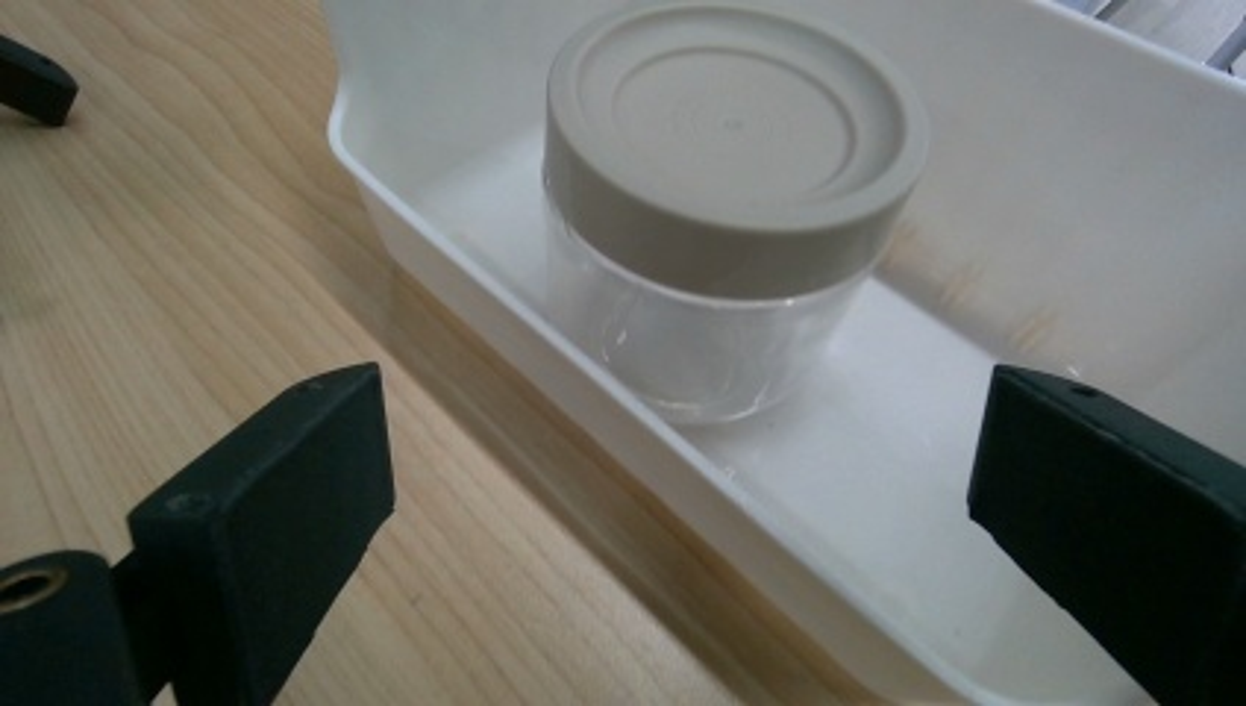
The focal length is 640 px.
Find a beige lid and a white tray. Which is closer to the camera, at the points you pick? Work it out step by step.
Beige lid: pixel (739, 139), depth ≈ 13.4 cm
White tray: pixel (1062, 272), depth ≈ 18.9 cm
Comparison: 13.4 < 18.9
Answer: beige lid
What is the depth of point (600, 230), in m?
0.123
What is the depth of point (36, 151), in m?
0.238
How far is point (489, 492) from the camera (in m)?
0.175
